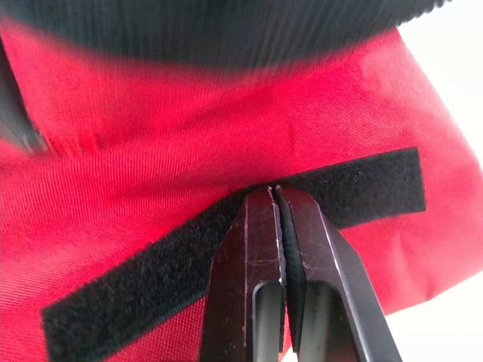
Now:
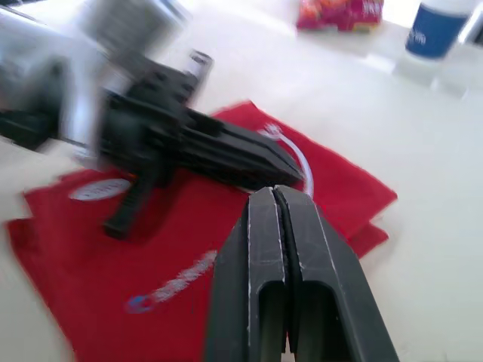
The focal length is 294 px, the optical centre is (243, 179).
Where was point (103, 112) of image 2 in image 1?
out of view
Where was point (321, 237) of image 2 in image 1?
on the gripper
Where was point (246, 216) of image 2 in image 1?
on the gripper
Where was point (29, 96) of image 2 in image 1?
out of view
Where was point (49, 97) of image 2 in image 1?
out of view
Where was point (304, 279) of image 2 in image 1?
on the gripper
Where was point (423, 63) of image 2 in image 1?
out of view
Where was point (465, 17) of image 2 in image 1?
out of view
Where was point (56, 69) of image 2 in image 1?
out of view
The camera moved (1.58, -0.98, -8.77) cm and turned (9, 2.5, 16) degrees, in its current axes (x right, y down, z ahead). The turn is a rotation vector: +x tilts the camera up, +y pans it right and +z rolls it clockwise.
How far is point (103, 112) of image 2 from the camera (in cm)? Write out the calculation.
Match in image 1: out of view, so can't triangulate
Depth ≈ 15.2 cm
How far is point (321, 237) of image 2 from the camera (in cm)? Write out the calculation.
Match in image 1: it moves with the camera, so can't triangulate
Depth ≈ 6.7 cm
